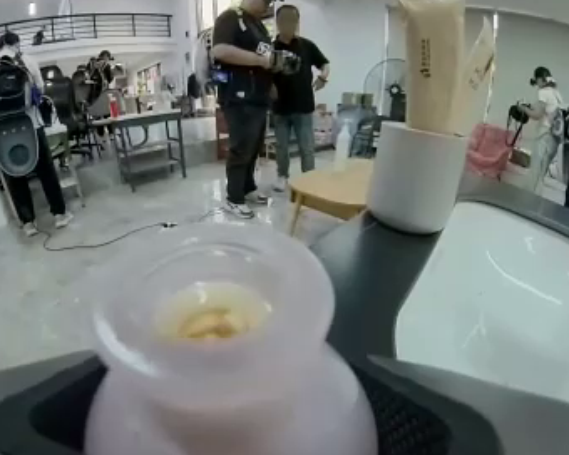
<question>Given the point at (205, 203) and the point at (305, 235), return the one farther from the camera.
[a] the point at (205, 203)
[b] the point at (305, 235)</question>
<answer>a</answer>
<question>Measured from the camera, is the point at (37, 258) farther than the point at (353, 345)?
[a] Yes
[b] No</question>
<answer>a</answer>
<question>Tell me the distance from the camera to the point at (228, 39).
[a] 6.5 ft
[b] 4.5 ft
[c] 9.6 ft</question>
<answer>b</answer>
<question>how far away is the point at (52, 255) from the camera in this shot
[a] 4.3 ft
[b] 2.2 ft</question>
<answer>a</answer>
